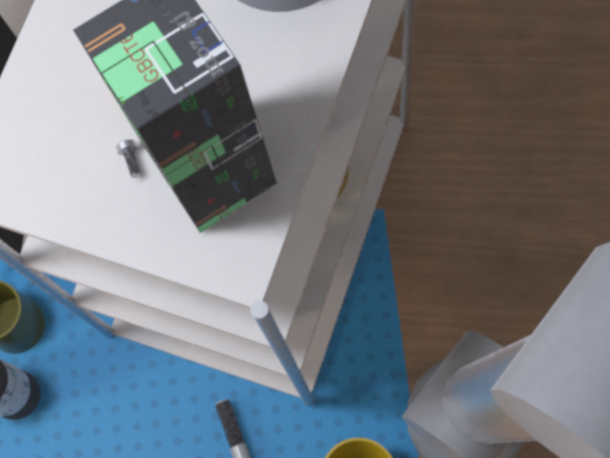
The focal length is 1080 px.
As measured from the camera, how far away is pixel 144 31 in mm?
612

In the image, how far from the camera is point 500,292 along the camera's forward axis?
1.289 meters

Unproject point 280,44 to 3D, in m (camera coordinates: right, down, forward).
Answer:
(-0.018, -0.141, 0.833)

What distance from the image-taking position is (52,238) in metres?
0.803

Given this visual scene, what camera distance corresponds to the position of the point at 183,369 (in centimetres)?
129.0

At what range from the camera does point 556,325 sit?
64.1 cm

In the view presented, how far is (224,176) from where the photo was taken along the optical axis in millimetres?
729

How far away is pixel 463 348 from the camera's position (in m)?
1.113

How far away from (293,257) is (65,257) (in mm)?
206

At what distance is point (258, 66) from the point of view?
0.829 metres

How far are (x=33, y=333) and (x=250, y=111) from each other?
0.713 m

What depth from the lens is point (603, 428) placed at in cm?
59.8

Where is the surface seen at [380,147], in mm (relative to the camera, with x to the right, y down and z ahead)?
(93, -100, 1340)

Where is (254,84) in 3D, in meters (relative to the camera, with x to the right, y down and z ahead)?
(-0.038, -0.110, 0.825)
